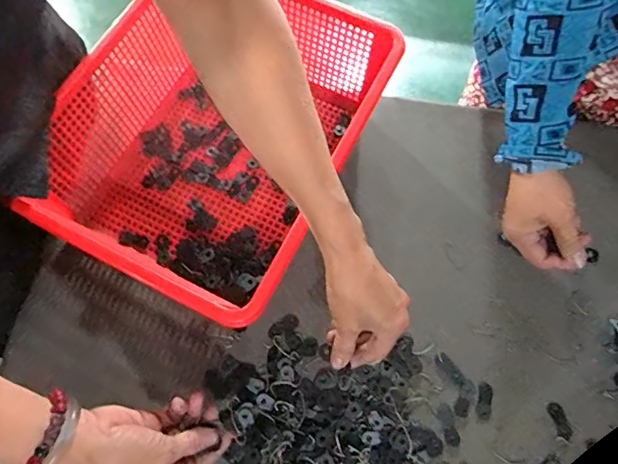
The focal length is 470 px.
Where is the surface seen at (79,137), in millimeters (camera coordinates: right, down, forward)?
(-307, -126, 631)

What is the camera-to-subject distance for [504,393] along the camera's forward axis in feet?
1.722

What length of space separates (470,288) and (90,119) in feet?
1.777

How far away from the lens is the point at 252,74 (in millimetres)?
323

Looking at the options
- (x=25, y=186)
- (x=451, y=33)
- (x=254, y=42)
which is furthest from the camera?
(x=451, y=33)

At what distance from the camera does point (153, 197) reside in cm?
59.8

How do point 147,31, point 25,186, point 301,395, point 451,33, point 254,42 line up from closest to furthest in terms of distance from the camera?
point 254,42
point 25,186
point 301,395
point 147,31
point 451,33

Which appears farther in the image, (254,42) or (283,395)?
(283,395)

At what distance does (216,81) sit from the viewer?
1.095 ft

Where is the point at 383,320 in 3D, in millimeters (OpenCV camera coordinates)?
(62, 73, 389)

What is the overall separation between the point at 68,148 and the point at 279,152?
40.9 centimetres

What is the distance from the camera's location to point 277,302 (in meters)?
0.559

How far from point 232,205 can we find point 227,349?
0.177 metres

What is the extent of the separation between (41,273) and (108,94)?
0.255 m

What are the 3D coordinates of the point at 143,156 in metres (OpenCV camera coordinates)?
(-0.217, -0.099, 0.618)

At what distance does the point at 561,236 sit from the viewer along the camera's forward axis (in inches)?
17.26

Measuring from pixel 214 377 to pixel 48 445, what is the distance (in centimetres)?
21.1

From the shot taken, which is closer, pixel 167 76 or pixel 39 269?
pixel 39 269

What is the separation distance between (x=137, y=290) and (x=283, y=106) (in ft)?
1.089

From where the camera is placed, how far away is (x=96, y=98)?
63.8cm

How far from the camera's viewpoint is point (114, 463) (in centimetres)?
35.6

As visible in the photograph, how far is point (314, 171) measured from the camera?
353 millimetres

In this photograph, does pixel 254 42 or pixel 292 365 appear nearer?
pixel 254 42
